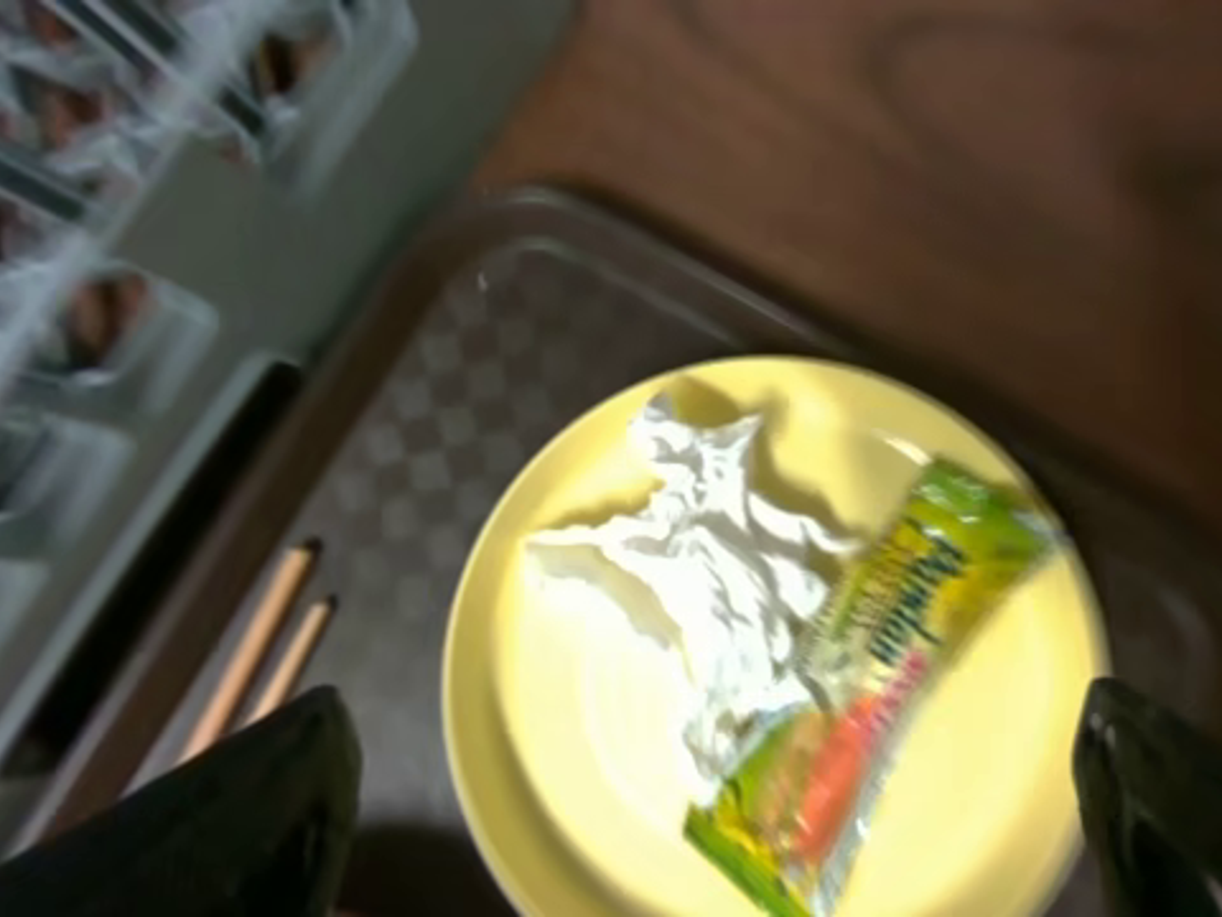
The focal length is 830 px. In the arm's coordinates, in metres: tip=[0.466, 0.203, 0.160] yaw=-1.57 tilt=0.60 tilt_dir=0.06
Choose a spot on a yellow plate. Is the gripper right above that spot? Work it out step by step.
Yellow plate: pixel (558, 686)
Where the gripper would land: (722, 666)
Offset right in the picture ≈ -0.049 m
Offset up in the picture ≈ -0.008 m
Picture right, in the arm's axes = (cos(yaw), sin(yaw)) = (cos(-1.57), sin(-1.57)) = (0.001, -1.000)
Picture up, in the arm's axes = (-sin(yaw), cos(yaw)) = (1.000, 0.001)
Move = offset right × picture right + offset up × picture up = -0.049 × (0.001, -1.000) + (-0.008) × (1.000, 0.001) = (-0.008, 0.049) m
New position = tip + move = (0.466, 0.203) + (-0.008, 0.049) = (0.458, 0.252) m
Distance to move = √((-0.008)² + 0.049²) = 0.050 m
Lined up (within 0.02 m)? 0.050 ≥ 0.02, so no
